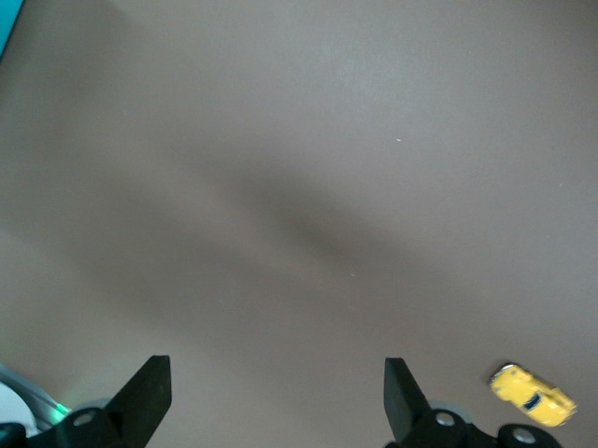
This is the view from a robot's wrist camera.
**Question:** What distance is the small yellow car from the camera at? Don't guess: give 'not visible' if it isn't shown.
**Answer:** Roughly 0.449 metres

